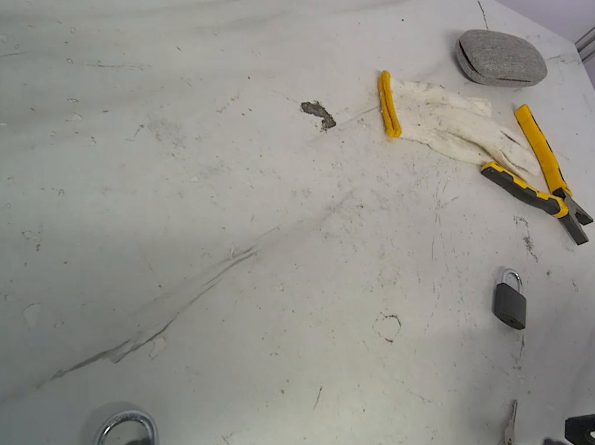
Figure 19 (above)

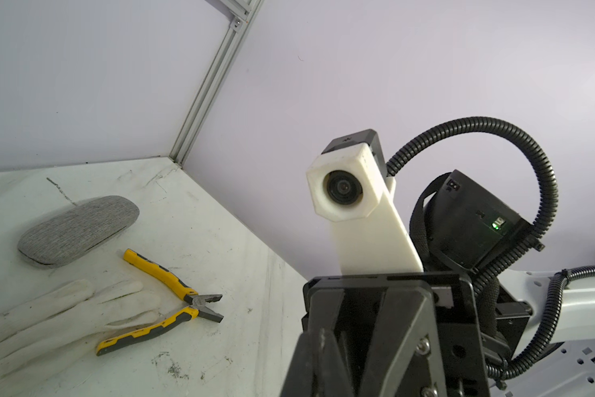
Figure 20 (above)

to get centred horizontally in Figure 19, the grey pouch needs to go left.
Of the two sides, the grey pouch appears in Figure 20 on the left.
